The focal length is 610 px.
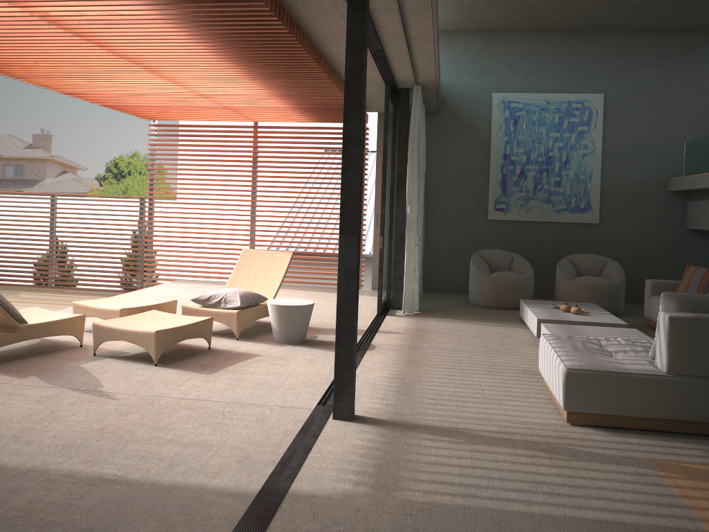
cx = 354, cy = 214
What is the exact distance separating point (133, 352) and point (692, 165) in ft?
26.8

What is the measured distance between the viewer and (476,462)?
10.7ft

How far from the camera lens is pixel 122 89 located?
7952 mm

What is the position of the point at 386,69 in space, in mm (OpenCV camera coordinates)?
(363, -1634, 6898)

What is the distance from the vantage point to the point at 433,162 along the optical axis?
10.1 metres

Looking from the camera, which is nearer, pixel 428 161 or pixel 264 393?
pixel 264 393

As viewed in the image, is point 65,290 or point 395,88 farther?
point 65,290

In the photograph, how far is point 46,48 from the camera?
5918 millimetres

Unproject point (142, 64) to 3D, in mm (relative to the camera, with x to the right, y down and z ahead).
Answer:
(-2218, -1573, 6395)

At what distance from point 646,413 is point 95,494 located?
3132 millimetres

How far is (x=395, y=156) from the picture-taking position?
854 centimetres

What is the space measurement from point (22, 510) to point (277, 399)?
6.10ft

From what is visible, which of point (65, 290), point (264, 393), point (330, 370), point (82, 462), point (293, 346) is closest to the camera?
point (82, 462)

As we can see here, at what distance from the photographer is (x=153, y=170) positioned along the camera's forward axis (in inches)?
429

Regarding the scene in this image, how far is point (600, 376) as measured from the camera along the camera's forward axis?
380cm

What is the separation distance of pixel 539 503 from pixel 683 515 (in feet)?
2.07

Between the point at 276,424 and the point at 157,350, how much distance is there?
168 cm

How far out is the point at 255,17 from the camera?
4693 millimetres

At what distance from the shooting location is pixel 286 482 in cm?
293

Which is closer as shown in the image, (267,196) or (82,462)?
(82,462)

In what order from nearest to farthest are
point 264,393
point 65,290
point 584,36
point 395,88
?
point 264,393 → point 395,88 → point 584,36 → point 65,290

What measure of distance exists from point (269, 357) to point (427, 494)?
2799mm

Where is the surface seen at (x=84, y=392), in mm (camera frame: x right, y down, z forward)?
(-1876, 1236, 4256)
